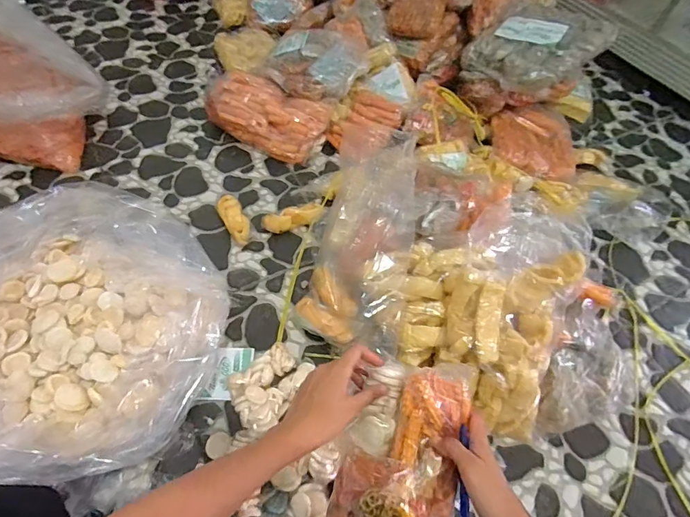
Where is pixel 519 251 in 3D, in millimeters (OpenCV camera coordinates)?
(269, -11, 696)

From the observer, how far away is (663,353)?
0.828 metres

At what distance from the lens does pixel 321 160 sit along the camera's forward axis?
1.000 metres

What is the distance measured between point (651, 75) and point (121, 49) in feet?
4.945

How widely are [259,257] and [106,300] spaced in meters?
0.326

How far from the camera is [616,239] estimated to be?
0.963 m

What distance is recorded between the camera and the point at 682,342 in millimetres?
856

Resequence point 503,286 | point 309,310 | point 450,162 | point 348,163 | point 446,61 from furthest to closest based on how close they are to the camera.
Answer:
1. point 446,61
2. point 450,162
3. point 348,163
4. point 309,310
5. point 503,286

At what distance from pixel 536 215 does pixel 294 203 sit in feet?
1.542

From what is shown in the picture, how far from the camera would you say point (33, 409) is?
50.8cm

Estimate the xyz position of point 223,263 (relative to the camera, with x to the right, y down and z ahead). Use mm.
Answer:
(-241, 10, 816)

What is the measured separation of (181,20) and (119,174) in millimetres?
621

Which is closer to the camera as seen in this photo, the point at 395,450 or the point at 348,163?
the point at 395,450

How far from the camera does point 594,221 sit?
0.968 meters

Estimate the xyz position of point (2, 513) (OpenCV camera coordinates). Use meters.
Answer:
(-0.291, 0.217, 0.332)

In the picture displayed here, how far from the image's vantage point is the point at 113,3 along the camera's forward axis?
4.040 ft

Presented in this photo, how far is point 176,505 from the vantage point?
11.76 inches

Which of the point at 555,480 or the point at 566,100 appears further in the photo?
the point at 566,100

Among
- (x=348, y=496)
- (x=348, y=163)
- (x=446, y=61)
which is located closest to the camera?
(x=348, y=496)

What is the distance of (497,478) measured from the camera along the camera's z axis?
39.3cm

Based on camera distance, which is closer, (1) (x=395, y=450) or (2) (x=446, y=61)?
(1) (x=395, y=450)

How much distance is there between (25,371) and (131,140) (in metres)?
0.623

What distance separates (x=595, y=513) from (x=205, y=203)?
0.861 m
